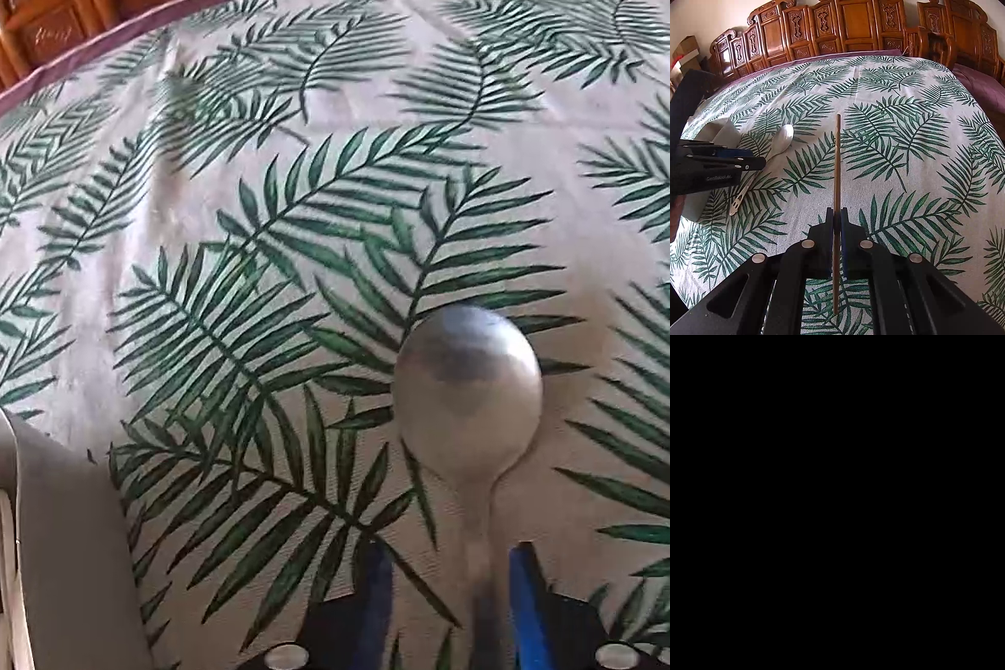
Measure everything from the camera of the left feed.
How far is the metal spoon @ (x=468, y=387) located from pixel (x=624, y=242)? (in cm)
Roughly 9.5 centimeters.
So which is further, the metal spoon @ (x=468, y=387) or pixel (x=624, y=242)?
Pixel (x=624, y=242), I'd say.
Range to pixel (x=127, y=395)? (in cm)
Maybe 18.4 centimeters.
